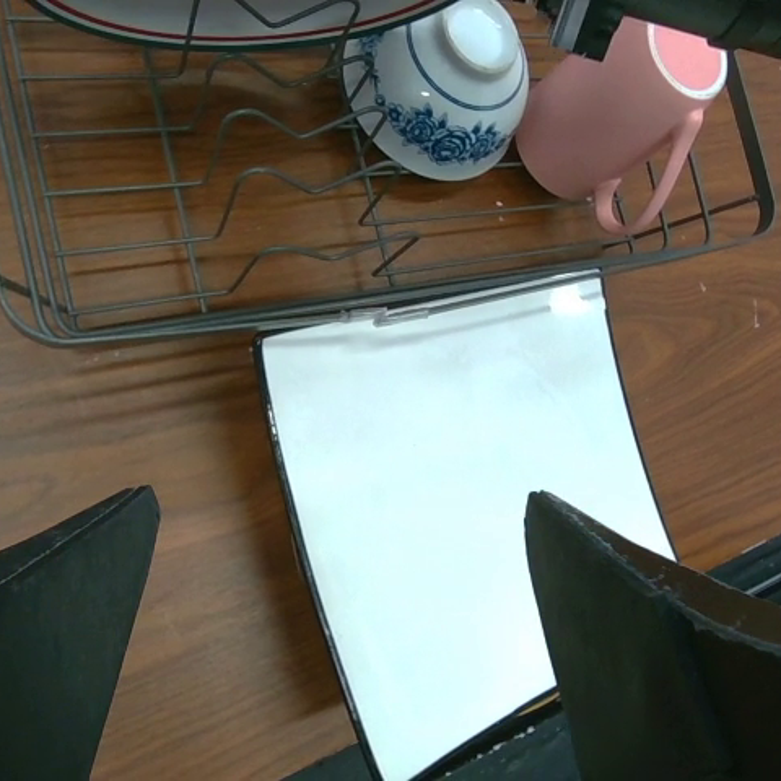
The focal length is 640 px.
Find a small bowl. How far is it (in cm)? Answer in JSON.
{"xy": [448, 77], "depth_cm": 34.2}
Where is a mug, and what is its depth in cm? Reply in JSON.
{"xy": [599, 117], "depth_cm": 36.0}
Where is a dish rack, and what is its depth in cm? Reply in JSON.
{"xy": [179, 191], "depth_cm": 34.9}
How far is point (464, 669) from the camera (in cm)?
30.7
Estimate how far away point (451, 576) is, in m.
0.31
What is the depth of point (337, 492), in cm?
29.3
